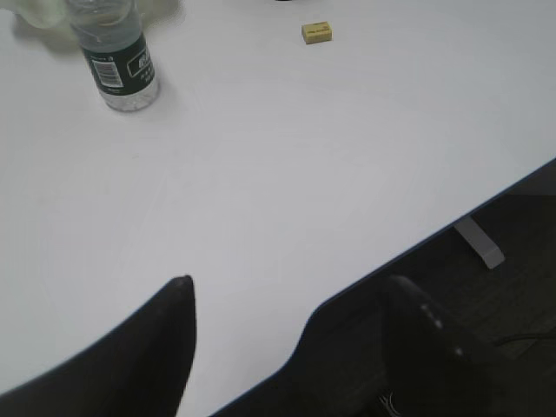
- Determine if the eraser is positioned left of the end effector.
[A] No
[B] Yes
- A
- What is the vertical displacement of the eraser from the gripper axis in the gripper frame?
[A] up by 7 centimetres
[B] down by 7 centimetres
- A
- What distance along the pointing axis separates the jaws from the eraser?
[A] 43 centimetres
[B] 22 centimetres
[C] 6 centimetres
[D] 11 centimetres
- A
